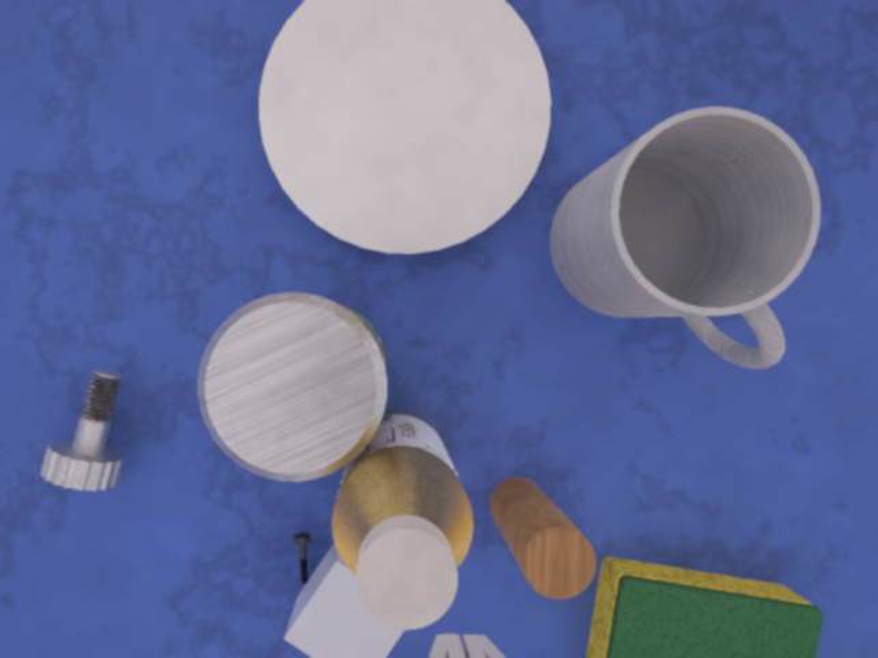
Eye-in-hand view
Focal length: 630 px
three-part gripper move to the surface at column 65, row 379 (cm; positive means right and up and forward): [-19.5, 4.8, 20.6]
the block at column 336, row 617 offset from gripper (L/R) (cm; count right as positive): -4.0
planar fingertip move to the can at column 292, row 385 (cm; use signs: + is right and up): [-5.2, 5.5]
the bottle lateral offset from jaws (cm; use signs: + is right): -1.2
